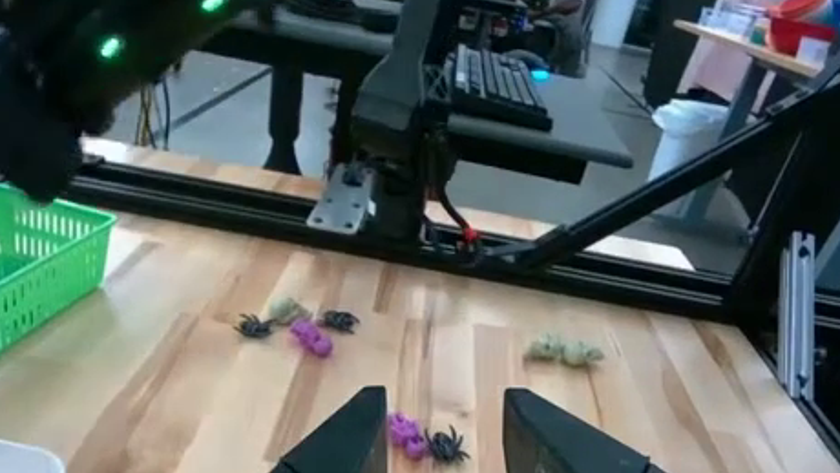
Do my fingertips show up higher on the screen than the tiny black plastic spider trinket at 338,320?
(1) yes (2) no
(2) no
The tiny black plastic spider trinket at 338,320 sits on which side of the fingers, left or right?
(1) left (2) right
(1) left
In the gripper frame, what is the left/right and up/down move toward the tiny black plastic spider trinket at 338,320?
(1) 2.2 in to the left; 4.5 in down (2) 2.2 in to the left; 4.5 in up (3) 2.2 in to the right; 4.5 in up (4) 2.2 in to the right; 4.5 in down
(1) 2.2 in to the left; 4.5 in down
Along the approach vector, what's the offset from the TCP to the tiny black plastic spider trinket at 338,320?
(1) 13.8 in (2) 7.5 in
(1) 13.8 in
